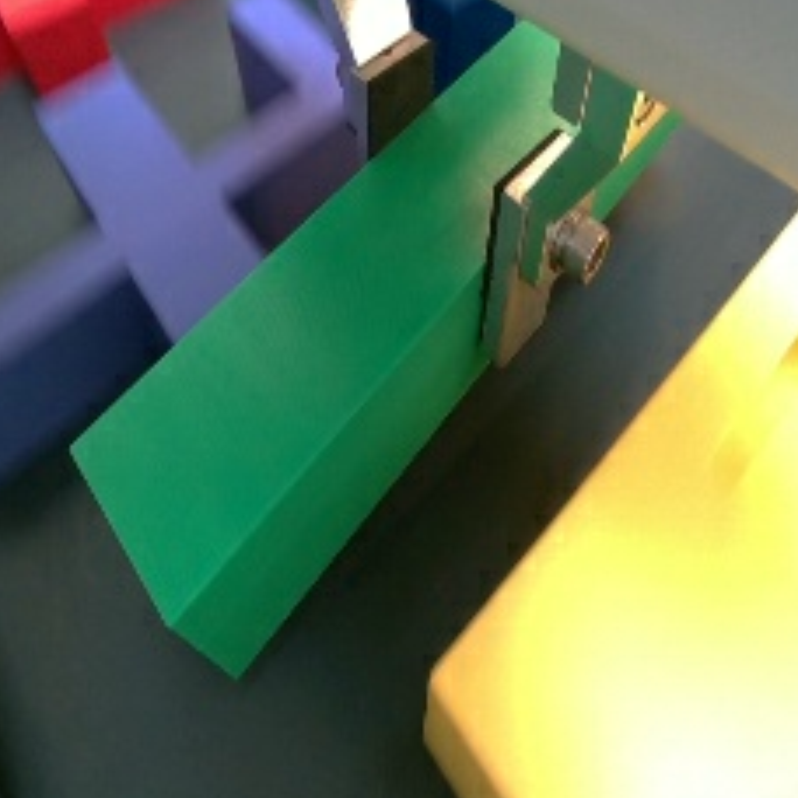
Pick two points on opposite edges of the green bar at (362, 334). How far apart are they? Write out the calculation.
Physical size ≈ 5.2 cm
Opposite edges: (269, 259), (449, 404)
Size in pixels = √((449 − 269)² + (404 − 259)²) = 231 px
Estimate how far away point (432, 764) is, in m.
0.13
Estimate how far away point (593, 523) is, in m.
0.10
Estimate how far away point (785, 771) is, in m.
0.08
